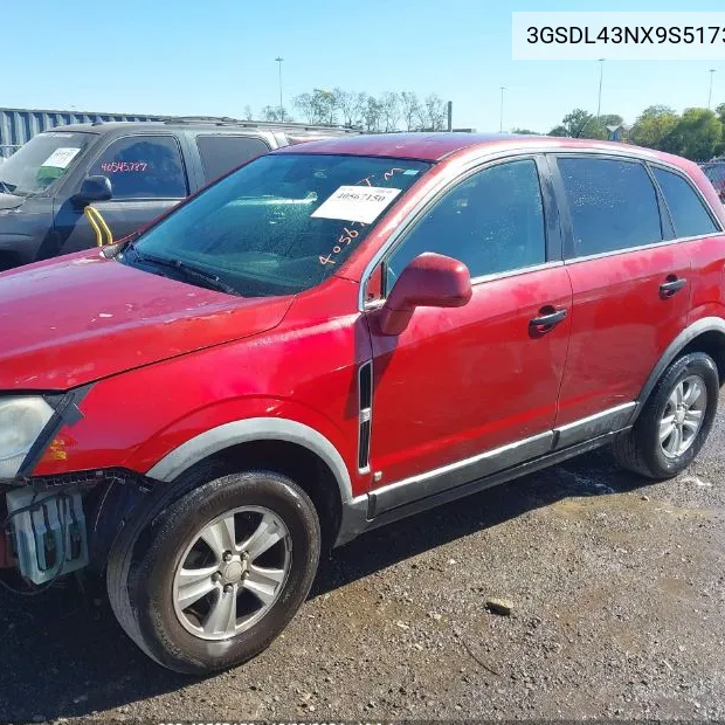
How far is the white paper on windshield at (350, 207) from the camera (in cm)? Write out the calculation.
Endpoints: (310, 215), (400, 190)
Real span ≈ 37.8 cm
Span in the image = √((400 − 310)² + (215 − 190)²) = 93 px
Focal length ≈ 820 px
Distance = focal length × real span / span in the image = 820 × 37.8 / 93 = 333.3 cm
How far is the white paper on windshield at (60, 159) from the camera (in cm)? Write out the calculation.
Endpoints: (41, 166), (80, 148)
Real span ≈ 35.2 cm
Span in the image = √((80 − 41)² + (166 − 148)²) = 43 px
Distance = focal length × real span / span in the image = 820 × 35.2 / 43 = 671.3 cm
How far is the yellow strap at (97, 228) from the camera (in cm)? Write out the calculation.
Endpoints: (89, 204), (106, 245)
Real span ≈ 34.1 cm
Span in the image = √((106 − 89)² + (245 − 204)²) = 44 px
Distance = focal length × real span / span in the image = 820 × 34.1 / 44 = 635.5 cm
